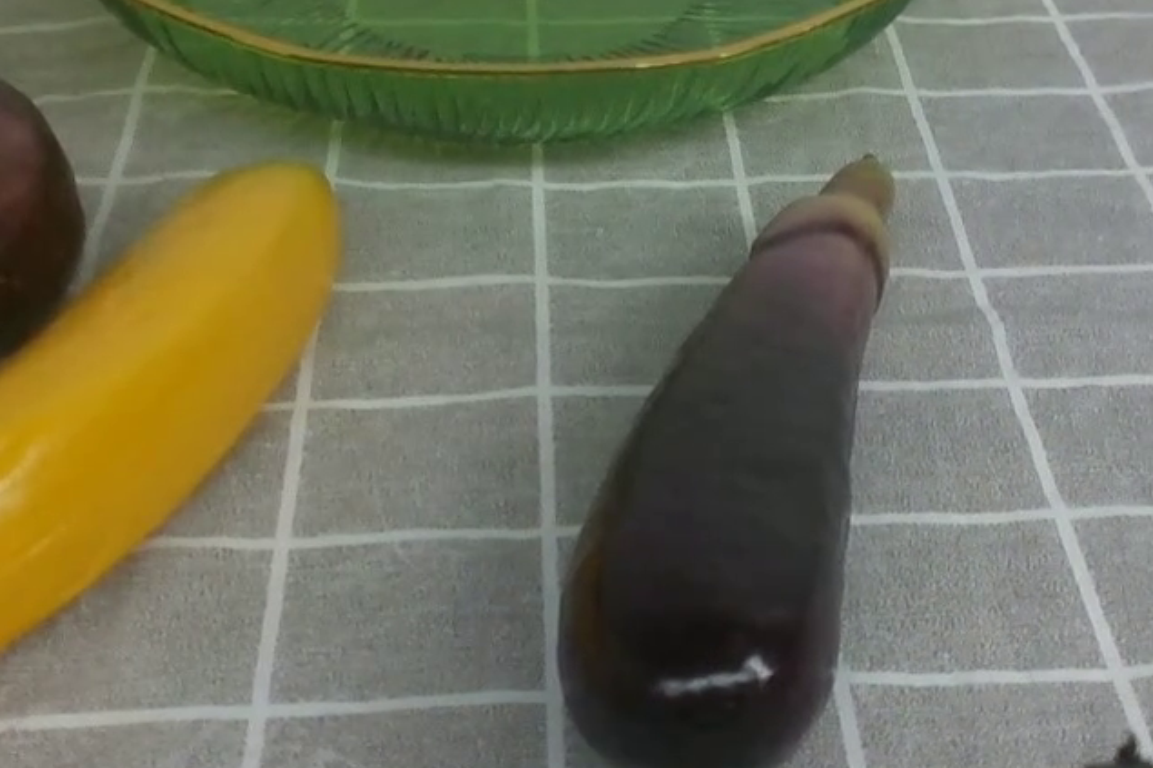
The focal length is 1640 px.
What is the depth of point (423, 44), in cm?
42.2
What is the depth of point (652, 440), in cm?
26.8
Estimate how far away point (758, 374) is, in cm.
28.0
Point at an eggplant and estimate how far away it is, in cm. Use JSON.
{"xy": [703, 587], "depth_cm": 23.5}
